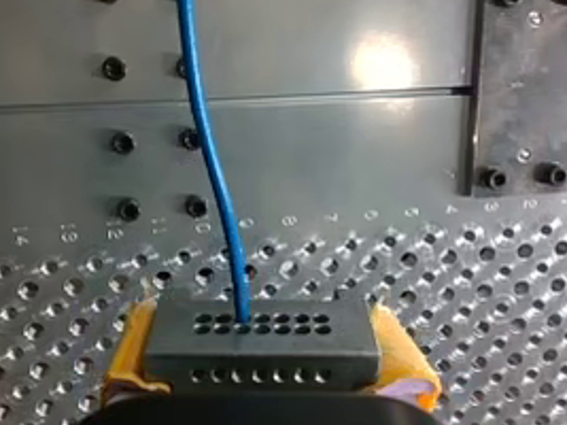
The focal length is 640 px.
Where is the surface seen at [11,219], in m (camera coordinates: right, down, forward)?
(-0.119, 0.003, 0.275)

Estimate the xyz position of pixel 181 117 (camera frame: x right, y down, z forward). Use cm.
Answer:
(-4.4, -4.1, 27.8)

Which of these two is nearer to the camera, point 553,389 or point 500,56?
point 500,56

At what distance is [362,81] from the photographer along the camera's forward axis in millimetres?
290

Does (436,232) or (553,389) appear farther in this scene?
(553,389)

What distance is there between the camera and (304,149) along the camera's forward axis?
29.2cm

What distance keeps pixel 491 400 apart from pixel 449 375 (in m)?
0.03

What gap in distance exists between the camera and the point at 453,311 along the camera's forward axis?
1.079 feet

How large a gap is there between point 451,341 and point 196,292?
0.14 metres

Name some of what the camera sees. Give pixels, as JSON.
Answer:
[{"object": "grey connector", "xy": [262, 343]}]

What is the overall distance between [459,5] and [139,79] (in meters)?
0.14

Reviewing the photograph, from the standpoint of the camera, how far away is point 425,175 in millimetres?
307

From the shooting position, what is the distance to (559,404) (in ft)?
1.18

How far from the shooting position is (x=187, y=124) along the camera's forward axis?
27.9 centimetres

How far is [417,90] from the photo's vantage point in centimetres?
29.9

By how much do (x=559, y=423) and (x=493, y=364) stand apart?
0.06 metres

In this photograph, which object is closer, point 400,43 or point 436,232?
point 400,43

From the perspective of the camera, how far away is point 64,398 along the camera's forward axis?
0.985 feet
